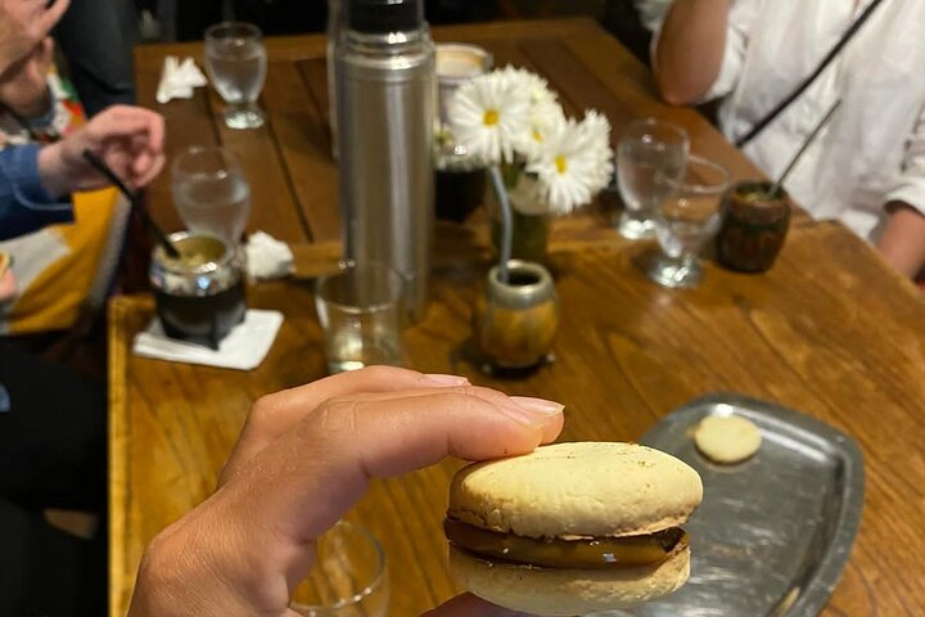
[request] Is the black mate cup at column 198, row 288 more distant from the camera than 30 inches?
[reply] yep
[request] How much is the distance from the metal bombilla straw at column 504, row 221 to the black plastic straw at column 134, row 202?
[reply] They're about 32.3 centimetres apart.
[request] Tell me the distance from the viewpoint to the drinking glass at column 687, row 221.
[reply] 137.3 centimetres or so.
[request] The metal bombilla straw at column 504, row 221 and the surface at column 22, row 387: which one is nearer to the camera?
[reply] Closer: the metal bombilla straw at column 504, row 221
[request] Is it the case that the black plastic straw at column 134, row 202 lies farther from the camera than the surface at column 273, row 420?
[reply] yep
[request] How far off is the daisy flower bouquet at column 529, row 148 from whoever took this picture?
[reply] Approximately 126.0 centimetres.
